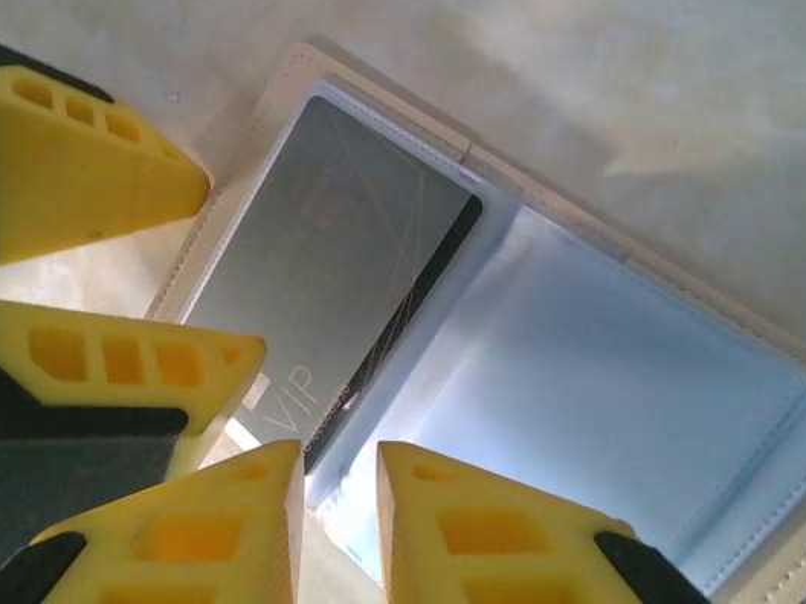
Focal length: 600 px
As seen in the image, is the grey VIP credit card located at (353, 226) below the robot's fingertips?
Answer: No.
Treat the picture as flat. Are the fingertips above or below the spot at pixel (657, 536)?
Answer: Above.
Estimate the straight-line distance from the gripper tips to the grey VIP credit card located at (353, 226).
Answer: 0.08 m.
